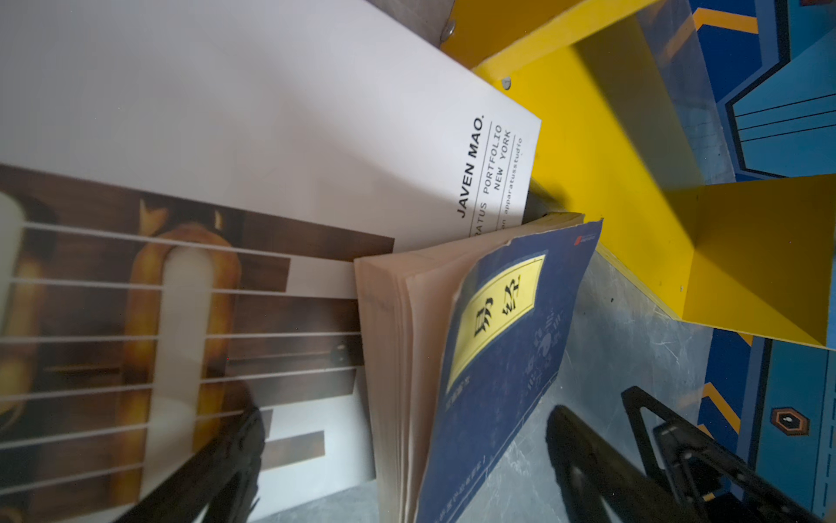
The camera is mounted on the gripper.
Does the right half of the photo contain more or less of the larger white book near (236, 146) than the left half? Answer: Less
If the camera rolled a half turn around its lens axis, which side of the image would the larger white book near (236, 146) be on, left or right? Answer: Right
